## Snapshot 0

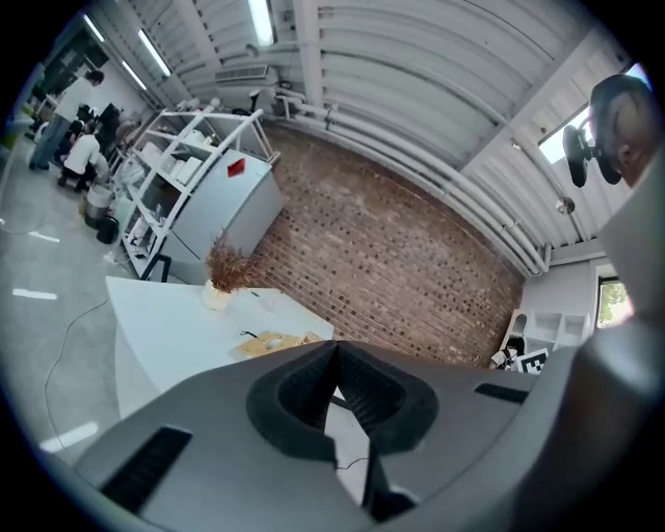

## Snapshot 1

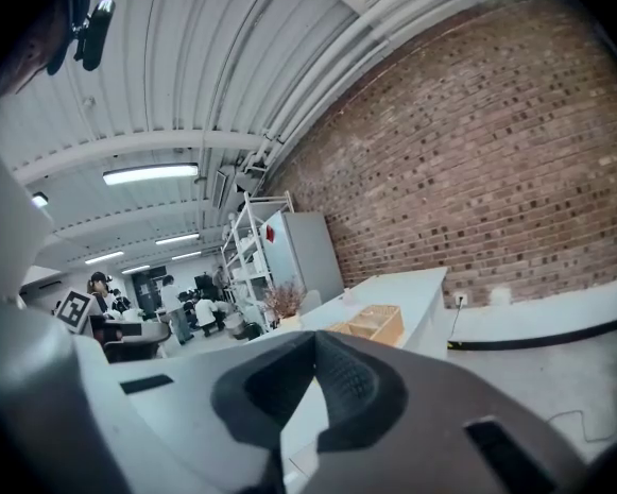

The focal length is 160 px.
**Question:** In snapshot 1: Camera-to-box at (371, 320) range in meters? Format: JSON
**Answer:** {"value_m": 0.42}

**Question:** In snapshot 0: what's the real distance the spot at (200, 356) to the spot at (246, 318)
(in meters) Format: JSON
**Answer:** {"value_m": 0.31}

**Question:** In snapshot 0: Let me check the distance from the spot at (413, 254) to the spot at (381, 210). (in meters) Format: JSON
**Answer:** {"value_m": 0.57}

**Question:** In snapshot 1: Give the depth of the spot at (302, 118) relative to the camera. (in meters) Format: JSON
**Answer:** {"value_m": 1.48}

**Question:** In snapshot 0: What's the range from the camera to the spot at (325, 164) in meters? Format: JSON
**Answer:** {"value_m": 1.67}

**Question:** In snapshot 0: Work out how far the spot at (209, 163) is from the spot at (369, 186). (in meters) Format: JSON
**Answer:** {"value_m": 1.57}

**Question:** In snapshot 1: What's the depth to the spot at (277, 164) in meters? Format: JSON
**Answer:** {"value_m": 2.33}

